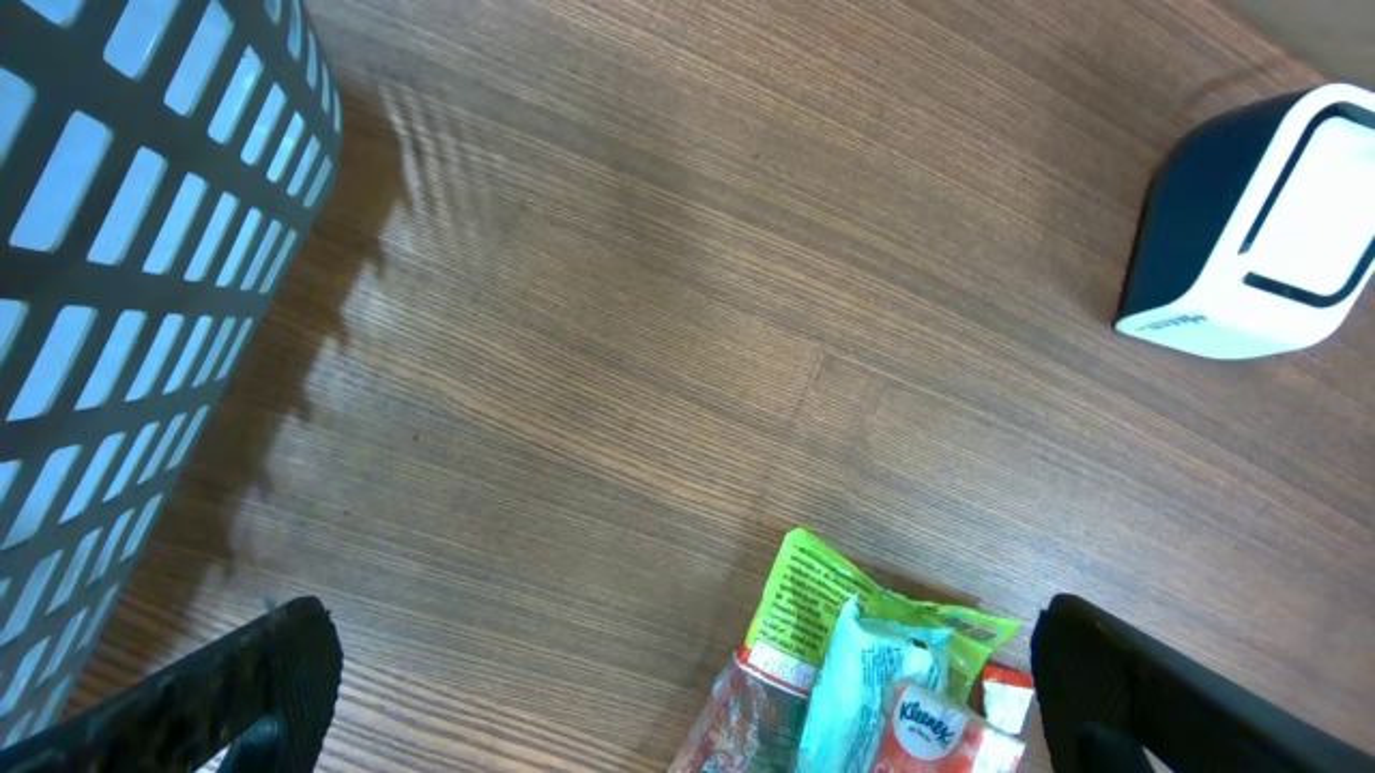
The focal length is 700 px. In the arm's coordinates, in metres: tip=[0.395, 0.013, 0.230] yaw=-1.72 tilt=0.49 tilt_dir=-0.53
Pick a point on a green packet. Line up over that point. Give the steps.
Green packet: at (813, 578)
Going straight down, the gripper lands at: (587, 454)
Offset right in the picture ≈ 0.107 m
Offset up in the picture ≈ -0.059 m
Picture right, in the arm's axes = (cos(yaw), sin(yaw)) = (cos(-1.72), sin(-1.72)) = (-0.149, -0.989)
Picture up, in the arm's axes = (-sin(yaw), cos(yaw)) = (0.989, -0.149)
Move = offset right × picture right + offset up × picture up = 0.107 × (-0.149, -0.989) + (-0.059) × (0.989, -0.149) = (-0.074, -0.097) m
New position = tip + move = (0.395, 0.013) + (-0.074, -0.097) = (0.321, -0.084) m
Length of the move = √((-0.074)² + (-0.097)²) = 0.122 m
Lined up already (within 0.02 m)? 0.122 ≥ 0.02, so no
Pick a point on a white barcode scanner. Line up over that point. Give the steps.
White barcode scanner: at (1253, 258)
Going straight down, the gripper lands at: (587, 454)
Offset right in the picture ≈ 0.308 m
Offset up in the picture ≈ 0.098 m
Picture right, in the arm's axes = (cos(yaw), sin(yaw)) = (cos(-1.72), sin(-1.72)) = (-0.149, -0.989)
Picture up, in the arm's axes = (-sin(yaw), cos(yaw)) = (0.989, -0.149)
Move = offset right × picture right + offset up × picture up = 0.308 × (-0.149, -0.989) + 0.098 × (0.989, -0.149) = (0.051, -0.319) m
New position = tip + move = (0.395, 0.013) + (0.051, -0.319) = (0.446, -0.306) m
Length of the move = √(0.051² + (-0.319)²) = 0.323 m
Lined up already (within 0.02 m)? 0.323 ≥ 0.02, so no
